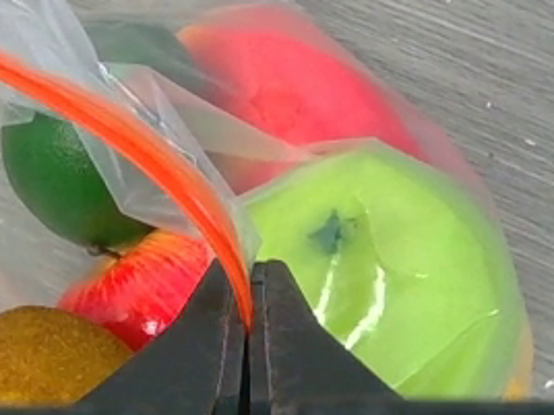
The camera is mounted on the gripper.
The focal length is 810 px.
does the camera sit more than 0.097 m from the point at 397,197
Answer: yep
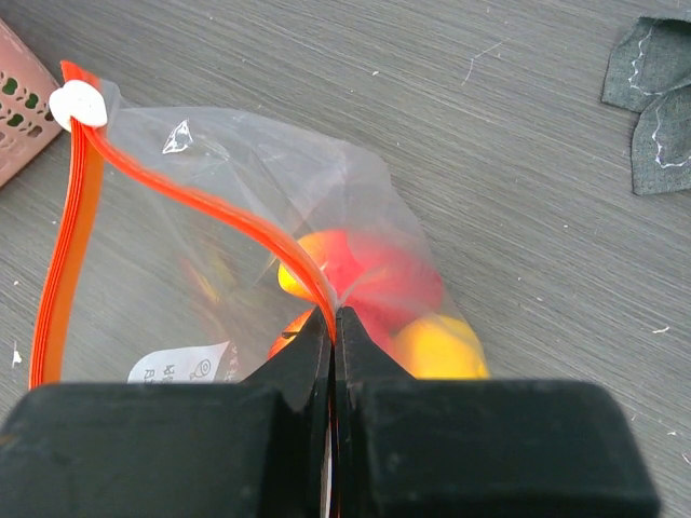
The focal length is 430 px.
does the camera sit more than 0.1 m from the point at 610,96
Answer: yep
